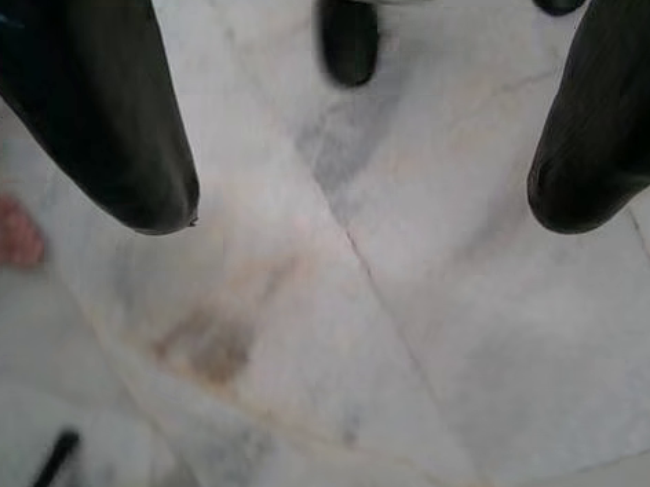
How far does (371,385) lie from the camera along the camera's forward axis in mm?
699

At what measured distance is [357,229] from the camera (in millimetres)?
666

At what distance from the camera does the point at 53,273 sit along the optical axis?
0.694 metres

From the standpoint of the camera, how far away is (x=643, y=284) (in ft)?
2.221

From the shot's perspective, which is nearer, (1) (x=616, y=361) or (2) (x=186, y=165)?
(2) (x=186, y=165)

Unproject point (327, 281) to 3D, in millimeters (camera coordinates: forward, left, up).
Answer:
(675, -4, -46)

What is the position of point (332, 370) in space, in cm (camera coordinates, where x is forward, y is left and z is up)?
(69.6, -1.1, -16.2)

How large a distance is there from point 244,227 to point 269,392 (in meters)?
0.214

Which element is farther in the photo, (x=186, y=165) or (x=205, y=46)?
(x=205, y=46)

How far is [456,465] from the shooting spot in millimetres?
712

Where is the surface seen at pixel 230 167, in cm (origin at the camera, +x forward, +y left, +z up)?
(65.2, 10.9, 8.9)

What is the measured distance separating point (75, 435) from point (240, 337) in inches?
10.60

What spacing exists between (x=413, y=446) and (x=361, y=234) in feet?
0.954

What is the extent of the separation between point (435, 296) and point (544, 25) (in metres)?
0.344

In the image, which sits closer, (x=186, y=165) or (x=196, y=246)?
(x=186, y=165)

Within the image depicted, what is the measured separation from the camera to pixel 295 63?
634 mm

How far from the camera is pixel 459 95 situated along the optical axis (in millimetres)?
641

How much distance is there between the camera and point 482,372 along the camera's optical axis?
69.4cm

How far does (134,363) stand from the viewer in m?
0.701

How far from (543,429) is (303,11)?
603 mm

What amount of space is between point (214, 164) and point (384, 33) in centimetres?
24.7
